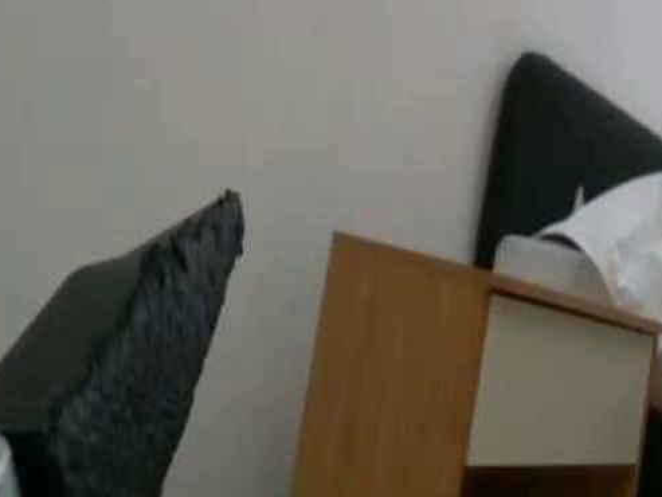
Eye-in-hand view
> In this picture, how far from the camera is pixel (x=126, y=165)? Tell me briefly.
Roughly 1.008m from the viewpoint.
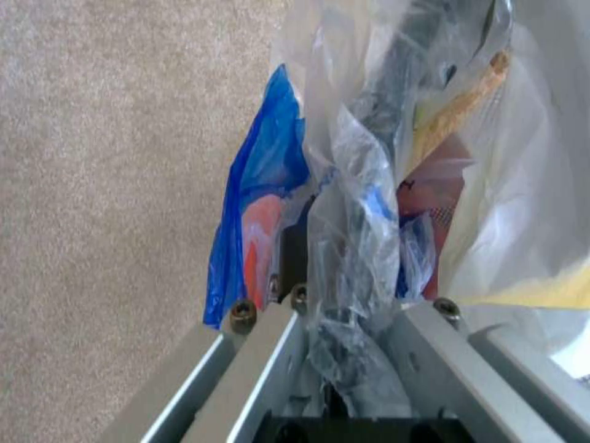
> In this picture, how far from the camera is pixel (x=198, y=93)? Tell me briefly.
Roughly 0.461m from the viewpoint.
